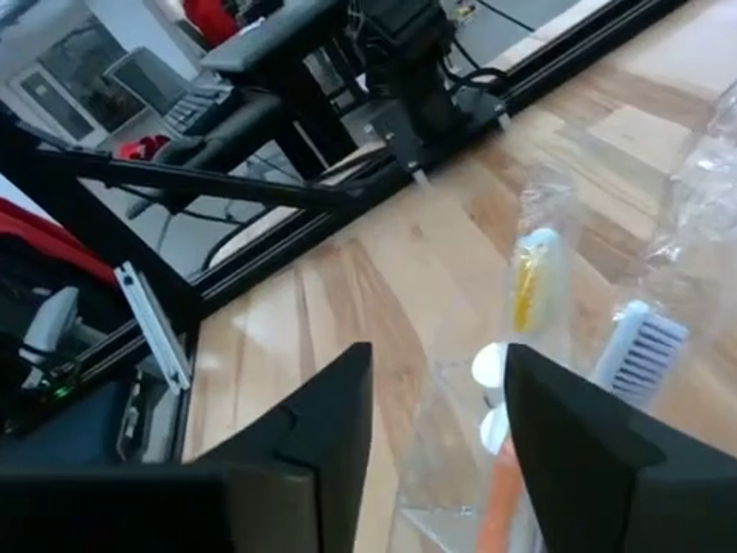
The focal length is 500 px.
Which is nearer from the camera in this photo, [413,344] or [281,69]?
[413,344]

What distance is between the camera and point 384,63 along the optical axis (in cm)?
47.9

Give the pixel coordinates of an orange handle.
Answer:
(502,484)

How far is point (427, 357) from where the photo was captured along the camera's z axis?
35.9cm

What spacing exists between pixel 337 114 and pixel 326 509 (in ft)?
3.34

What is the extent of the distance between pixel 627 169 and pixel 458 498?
27.9cm

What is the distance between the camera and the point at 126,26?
433.1 centimetres

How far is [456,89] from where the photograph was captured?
0.55 metres

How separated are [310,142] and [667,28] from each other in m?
0.69

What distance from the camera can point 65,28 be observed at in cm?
426.5

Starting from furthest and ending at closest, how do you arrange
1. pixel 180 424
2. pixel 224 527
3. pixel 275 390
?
pixel 180 424, pixel 275 390, pixel 224 527

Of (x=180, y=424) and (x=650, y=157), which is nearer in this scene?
(x=650, y=157)

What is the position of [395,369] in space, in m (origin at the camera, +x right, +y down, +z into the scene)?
(0.020, 0.069, 0.368)

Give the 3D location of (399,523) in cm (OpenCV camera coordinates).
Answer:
(1.8, 13.9, 27.9)

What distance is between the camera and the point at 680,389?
245 mm

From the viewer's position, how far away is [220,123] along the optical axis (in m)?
1.01

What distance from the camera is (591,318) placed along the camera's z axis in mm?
305
